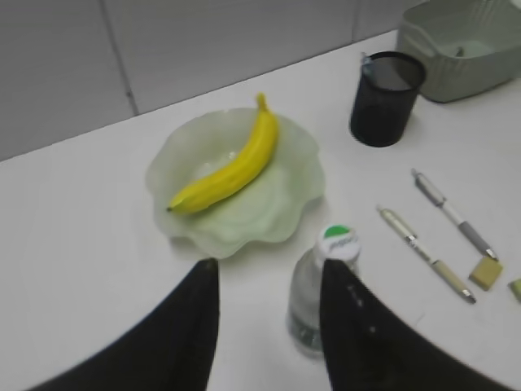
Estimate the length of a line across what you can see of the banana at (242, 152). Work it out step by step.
Real span ≈ 16.7 cm
Edge pixels: (194, 212), (274, 115)
Span in pixels = √((274 - 194)² + (212 - 115)²) = 126 px
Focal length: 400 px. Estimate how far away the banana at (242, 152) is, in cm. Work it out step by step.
Distance = focal length · real span / span in pixels = 400 · 16.7 / 126 = 53.0 cm
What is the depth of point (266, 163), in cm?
53.1
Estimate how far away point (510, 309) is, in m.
0.42
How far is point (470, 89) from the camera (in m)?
0.60
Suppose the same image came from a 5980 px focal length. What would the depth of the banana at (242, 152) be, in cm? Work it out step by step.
Distance = focal length · real span / span in pixels = 5980 · 16.7 / 126 = 792.6 cm
